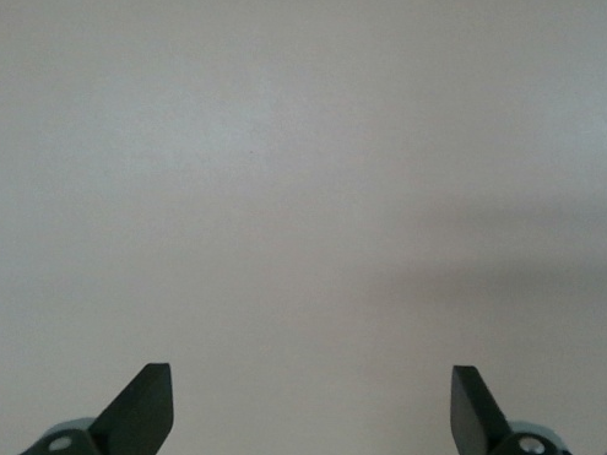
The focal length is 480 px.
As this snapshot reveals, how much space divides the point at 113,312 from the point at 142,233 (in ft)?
0.390

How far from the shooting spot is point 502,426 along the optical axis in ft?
0.373

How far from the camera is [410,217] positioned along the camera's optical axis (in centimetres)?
60.9

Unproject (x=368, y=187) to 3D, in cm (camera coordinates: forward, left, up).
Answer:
(61.1, -8.5, 5.3)

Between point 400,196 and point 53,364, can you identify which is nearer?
point 400,196

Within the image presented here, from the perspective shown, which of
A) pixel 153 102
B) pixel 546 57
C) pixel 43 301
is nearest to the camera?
pixel 546 57

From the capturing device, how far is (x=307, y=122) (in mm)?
611

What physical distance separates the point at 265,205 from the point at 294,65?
0.184 meters

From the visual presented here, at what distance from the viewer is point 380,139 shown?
0.601m

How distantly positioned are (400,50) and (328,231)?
0.248 metres

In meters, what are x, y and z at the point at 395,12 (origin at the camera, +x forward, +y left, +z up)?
(0.580, -0.115, 0.269)

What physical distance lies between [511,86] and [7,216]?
0.693m

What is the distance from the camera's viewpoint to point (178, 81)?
2.053ft

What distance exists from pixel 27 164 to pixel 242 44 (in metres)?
0.334

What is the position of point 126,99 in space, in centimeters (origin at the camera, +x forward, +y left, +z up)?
(63.8, 23.1, 16.8)

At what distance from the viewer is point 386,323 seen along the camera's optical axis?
2.070 ft

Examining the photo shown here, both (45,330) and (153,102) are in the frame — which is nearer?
(153,102)

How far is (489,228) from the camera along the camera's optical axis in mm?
598

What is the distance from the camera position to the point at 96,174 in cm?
65.6

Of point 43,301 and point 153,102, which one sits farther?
point 43,301

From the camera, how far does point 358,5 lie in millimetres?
584

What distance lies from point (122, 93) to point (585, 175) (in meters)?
0.610

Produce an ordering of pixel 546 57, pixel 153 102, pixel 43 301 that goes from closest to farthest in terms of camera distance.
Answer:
pixel 546 57 → pixel 153 102 → pixel 43 301
